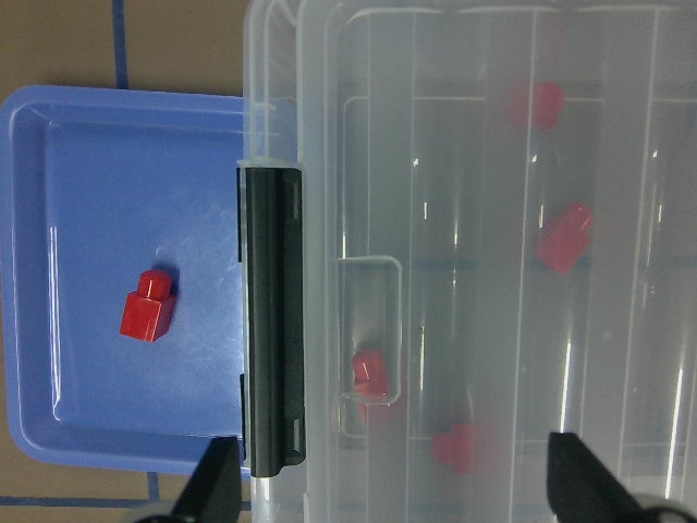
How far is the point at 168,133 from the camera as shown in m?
0.429

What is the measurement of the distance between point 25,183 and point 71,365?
16.7cm

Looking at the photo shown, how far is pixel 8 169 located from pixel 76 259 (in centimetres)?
9.1

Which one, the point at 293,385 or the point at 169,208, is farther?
the point at 169,208

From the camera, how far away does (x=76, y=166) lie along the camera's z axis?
1.429 feet

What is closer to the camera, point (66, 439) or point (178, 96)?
point (178, 96)

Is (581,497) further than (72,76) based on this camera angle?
No

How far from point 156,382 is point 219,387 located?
59 mm

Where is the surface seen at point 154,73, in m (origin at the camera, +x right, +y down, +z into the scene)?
(-0.165, -0.159, 0.422)

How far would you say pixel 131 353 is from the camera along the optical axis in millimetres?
462

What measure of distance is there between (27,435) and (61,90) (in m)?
0.300

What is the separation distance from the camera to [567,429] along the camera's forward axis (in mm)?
431

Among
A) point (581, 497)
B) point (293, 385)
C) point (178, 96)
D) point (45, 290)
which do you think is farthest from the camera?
point (45, 290)

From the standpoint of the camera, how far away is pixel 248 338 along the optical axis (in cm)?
28.0

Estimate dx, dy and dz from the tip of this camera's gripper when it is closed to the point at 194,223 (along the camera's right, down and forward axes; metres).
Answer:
(-0.149, -0.092, 0.281)

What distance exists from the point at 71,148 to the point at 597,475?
1.503 feet

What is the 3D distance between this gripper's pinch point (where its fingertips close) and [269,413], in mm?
141

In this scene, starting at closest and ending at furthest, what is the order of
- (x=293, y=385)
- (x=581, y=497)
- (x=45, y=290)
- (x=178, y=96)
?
(x=581, y=497) → (x=293, y=385) → (x=178, y=96) → (x=45, y=290)

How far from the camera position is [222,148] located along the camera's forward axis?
430 mm

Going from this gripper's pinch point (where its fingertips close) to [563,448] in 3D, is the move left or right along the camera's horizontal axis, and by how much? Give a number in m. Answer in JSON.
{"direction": "right", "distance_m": 0.044}

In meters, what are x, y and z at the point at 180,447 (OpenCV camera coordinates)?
(-0.157, 0.169, 0.464)

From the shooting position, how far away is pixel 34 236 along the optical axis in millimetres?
435

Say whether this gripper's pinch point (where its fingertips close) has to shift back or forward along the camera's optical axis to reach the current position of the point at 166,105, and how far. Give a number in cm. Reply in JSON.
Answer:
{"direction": "forward", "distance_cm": 24.1}

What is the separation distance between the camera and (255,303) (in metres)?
0.275

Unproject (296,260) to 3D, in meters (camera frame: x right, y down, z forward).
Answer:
(-0.030, -0.001, 0.280)

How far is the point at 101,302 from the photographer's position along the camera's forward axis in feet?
1.494

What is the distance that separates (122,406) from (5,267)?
159 mm
